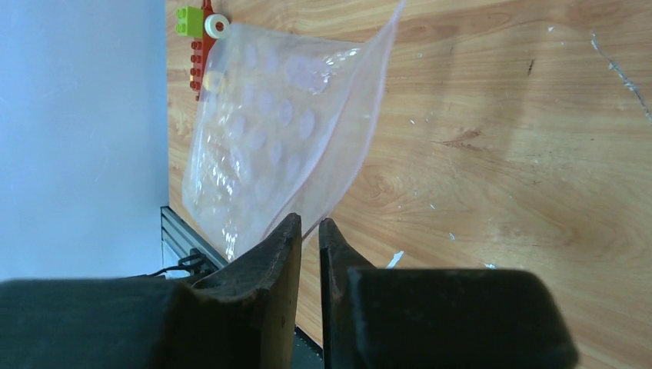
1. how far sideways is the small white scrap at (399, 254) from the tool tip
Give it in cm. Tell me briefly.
5.8 centimetres right, approximately.
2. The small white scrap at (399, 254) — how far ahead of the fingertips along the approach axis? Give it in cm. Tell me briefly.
2.5 centimetres more.
